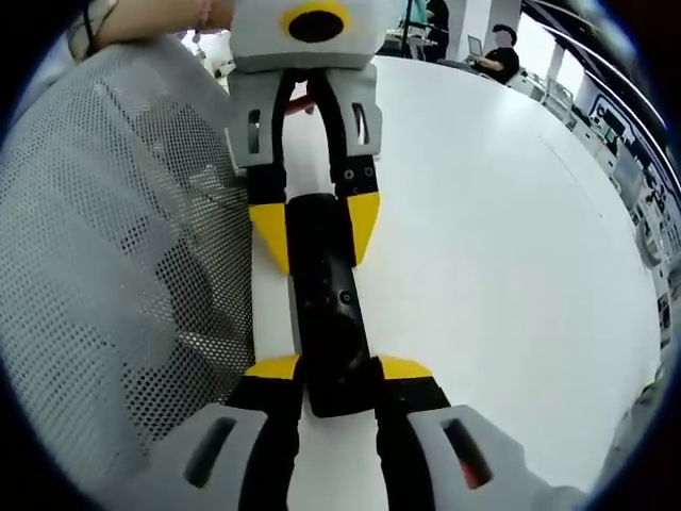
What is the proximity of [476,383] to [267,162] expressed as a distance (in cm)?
19.9

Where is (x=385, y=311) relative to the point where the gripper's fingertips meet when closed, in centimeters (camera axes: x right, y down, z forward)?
(2.1, -1.7, 2.1)

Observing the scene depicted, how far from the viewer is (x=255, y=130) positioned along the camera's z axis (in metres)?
0.107

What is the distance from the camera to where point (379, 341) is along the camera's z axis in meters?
0.139

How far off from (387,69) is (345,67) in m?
0.509

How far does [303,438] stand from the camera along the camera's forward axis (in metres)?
0.104

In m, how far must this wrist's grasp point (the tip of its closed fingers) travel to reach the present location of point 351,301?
0.028

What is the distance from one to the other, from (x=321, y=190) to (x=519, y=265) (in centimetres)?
20.3

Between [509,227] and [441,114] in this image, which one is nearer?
[509,227]

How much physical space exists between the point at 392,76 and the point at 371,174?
0.462 metres

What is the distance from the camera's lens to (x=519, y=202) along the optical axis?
0.199 meters

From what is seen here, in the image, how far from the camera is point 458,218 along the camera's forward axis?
0.186 meters

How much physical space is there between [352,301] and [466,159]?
0.772 feet

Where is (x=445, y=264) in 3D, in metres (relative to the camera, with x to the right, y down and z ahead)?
(0.085, 0.007, 0.165)

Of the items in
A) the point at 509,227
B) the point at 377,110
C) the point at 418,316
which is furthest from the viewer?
the point at 509,227

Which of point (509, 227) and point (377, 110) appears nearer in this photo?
point (377, 110)

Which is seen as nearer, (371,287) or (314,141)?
(371,287)

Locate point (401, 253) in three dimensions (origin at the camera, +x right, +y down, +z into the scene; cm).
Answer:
(4.9, -0.2, 17.0)

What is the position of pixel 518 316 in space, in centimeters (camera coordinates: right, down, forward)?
(15.3, 5.2, 14.0)

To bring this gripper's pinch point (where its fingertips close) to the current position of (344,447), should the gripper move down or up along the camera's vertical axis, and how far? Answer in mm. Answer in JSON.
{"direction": "down", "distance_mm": 64}

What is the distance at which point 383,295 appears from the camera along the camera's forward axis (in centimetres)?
15.4

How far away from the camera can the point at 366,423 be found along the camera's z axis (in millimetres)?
109

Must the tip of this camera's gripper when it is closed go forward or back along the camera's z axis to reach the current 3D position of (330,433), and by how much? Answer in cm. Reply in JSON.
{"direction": "back", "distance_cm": 2.2}

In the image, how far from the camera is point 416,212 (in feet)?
0.620

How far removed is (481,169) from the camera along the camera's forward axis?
8.75 inches

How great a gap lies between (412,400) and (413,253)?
12.2 centimetres

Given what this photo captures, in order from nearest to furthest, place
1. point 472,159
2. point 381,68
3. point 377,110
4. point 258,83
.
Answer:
point 258,83 → point 377,110 → point 472,159 → point 381,68
